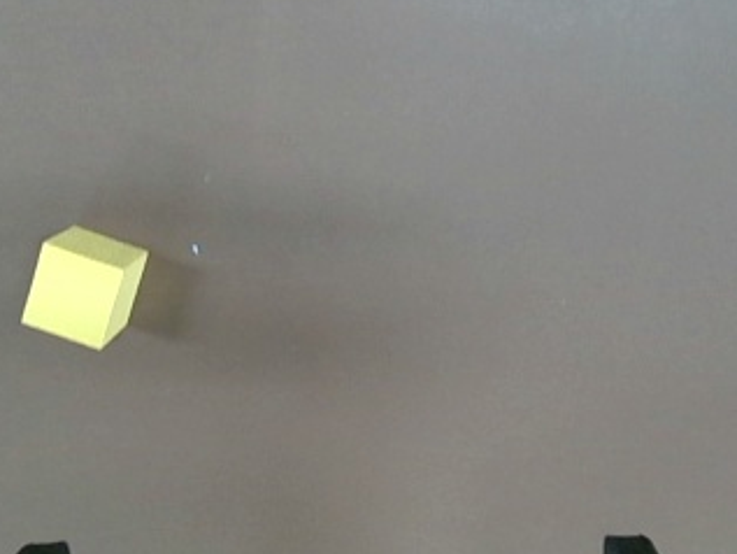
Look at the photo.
What is the Euclidean distance between the surface at 473,47 and the surface at 466,285 in cm? Return JSON.
Answer:
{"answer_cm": 17.6}
How far is the surface at 594,501 away from the surface at 496,17 in cm? Return JSON.
Answer:
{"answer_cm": 38.2}
Straight-line distance, the surface at 73,22 to the surface at 559,29 in cm? Return JSON.
Answer:
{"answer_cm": 35.1}
Tell me how far into the scene the surface at 349,115 sits, measured from the camera. In cm, please. Return JSON.
Answer:
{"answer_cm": 65.3}
Give me the range from the camera to the surface at 473,47. In cm, please. Return JSON.
Answer:
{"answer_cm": 63.5}
Checking: how far is the surface at 594,501 from my camera right now in cm? Return JSON.
Answer:
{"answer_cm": 71.5}
